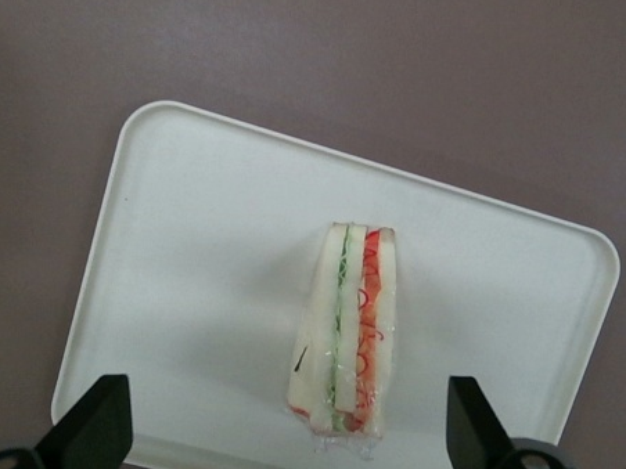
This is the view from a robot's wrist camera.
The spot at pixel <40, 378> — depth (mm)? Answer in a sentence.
The camera sees the spot at pixel <40, 378> at a depth of 407 mm.
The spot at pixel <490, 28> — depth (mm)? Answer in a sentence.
The camera sees the spot at pixel <490, 28> at a depth of 375 mm.
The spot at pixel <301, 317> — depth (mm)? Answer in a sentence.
The camera sees the spot at pixel <301, 317> at a depth of 404 mm.
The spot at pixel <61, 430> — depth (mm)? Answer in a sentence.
The camera sees the spot at pixel <61, 430> at a depth of 122 mm.
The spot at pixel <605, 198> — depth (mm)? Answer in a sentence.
The camera sees the spot at pixel <605, 198> at a depth of 398 mm.
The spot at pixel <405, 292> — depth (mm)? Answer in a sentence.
The camera sees the spot at pixel <405, 292> at a depth of 402 mm.
